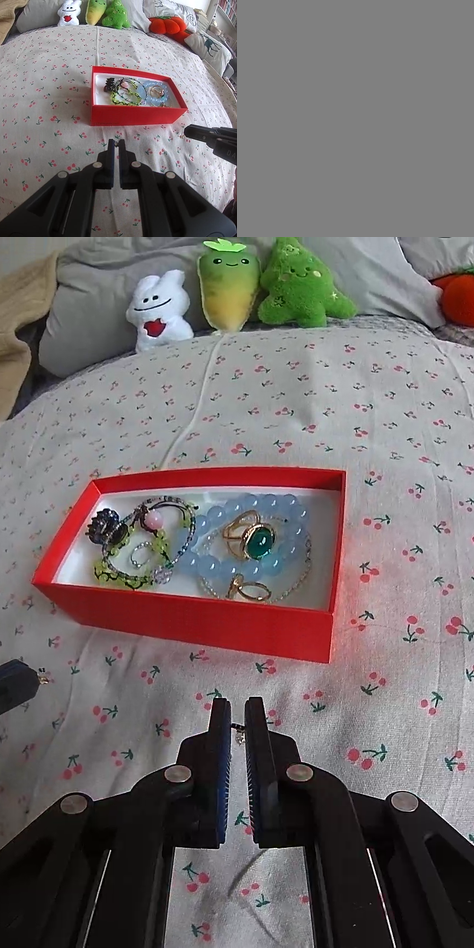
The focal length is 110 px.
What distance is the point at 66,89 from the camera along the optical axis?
8.06 inches

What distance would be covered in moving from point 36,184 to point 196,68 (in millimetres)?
703

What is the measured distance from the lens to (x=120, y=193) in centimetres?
13.6

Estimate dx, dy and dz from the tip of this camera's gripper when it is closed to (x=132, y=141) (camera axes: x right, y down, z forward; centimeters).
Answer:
(2.7, 0.9, 5.5)

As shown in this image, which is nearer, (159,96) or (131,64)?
(159,96)

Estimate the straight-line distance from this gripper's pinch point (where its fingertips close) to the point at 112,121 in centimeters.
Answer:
5.6

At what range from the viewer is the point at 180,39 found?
61.0 cm

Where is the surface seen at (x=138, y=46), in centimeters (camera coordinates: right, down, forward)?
(7.5, -26.8, 35.2)

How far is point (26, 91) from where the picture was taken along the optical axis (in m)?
0.180

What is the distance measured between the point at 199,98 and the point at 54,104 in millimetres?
427

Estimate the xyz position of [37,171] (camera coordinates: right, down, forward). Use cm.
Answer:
(-11.9, 8.0, 12.0)

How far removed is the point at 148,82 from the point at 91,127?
14.6cm

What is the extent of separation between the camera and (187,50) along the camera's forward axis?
58.9 cm

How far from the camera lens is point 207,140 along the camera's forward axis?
11.1cm

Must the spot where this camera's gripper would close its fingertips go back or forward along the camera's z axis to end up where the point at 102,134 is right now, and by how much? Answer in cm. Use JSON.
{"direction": "forward", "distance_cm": 4.8}

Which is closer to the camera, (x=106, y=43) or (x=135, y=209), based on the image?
(x=135, y=209)

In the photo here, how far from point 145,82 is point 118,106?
0.345 feet

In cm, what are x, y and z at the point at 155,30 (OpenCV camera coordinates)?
(27.7, -63.8, 59.9)

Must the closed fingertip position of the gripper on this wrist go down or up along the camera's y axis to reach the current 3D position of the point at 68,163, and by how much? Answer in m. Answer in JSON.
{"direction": "down", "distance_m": 0.035}

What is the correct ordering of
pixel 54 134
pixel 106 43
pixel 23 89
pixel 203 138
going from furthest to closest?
pixel 106 43, pixel 23 89, pixel 54 134, pixel 203 138

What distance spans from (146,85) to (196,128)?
125mm

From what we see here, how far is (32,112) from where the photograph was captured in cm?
16.0

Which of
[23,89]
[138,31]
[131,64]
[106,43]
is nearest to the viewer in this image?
[23,89]

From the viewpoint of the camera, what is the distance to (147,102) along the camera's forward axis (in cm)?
19.1

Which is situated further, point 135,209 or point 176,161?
point 176,161

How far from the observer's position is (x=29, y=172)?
0.374ft

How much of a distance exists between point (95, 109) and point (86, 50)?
0.844 ft
